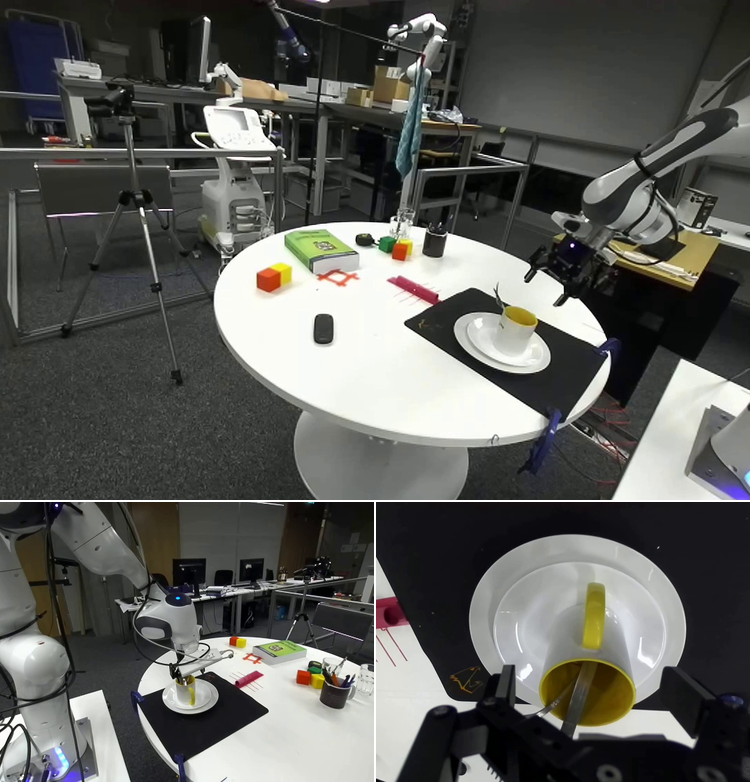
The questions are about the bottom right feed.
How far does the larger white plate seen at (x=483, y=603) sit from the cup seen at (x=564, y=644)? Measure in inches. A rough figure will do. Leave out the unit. 5
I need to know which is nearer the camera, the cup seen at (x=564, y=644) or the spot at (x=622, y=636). cup seen at (x=564, y=644)
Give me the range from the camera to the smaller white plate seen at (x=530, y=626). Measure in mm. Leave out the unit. 311
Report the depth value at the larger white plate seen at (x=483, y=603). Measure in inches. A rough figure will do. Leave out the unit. 11
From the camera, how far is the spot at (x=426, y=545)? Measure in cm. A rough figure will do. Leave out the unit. 29
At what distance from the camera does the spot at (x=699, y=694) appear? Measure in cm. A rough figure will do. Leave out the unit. 13
